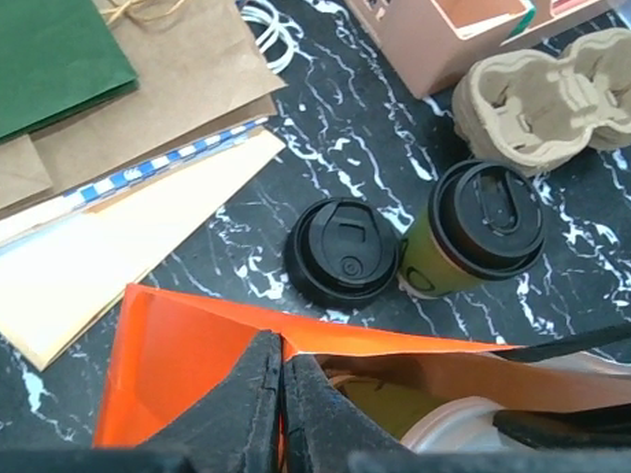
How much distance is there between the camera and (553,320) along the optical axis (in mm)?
532

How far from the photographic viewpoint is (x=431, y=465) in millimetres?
33

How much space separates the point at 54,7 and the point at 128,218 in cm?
17.0

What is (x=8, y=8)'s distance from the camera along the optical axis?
0.447m

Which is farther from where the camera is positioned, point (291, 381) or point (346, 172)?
point (346, 172)

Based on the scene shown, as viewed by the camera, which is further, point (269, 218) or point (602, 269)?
point (602, 269)

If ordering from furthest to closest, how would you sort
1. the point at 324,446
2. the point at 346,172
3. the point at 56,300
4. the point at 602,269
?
the point at 602,269 > the point at 346,172 > the point at 56,300 > the point at 324,446

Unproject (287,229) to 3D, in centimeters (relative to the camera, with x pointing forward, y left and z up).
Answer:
(49.6, 2.4, 0.5)

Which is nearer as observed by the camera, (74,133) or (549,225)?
(74,133)

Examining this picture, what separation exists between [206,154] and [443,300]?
23.4 cm

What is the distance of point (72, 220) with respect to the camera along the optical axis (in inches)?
17.37

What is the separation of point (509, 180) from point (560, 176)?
0.207 metres

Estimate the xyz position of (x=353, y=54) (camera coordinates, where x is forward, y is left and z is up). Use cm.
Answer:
(58.2, -3.5, 17.4)

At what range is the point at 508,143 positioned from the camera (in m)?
0.550

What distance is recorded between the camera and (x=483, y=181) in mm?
418

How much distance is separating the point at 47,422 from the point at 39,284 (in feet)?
0.325

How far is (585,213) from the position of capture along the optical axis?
1.921 ft

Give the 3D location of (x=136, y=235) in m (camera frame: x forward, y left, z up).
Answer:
(0.454, 0.138, 0.001)

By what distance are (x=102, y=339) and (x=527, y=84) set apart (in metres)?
0.430

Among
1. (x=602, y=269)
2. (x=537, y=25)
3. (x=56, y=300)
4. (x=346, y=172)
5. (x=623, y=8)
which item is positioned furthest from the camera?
(x=623, y=8)

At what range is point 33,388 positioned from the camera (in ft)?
1.312

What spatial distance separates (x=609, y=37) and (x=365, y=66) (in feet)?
0.744

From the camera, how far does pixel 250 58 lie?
0.476 m
